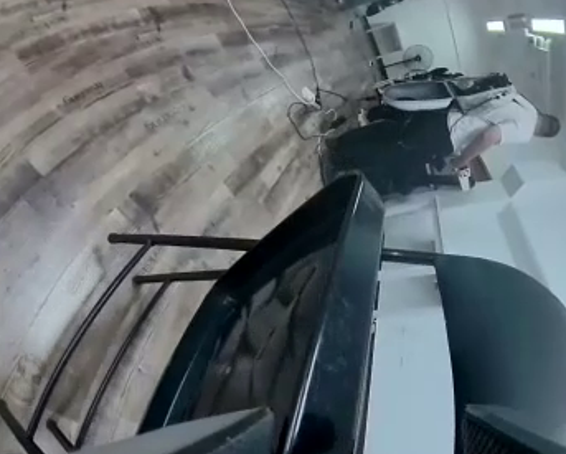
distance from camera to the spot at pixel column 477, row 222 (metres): 2.08
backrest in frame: 1.
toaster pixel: No toaster in this image.
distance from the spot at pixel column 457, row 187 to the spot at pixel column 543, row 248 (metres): 1.24
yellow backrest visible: 0.
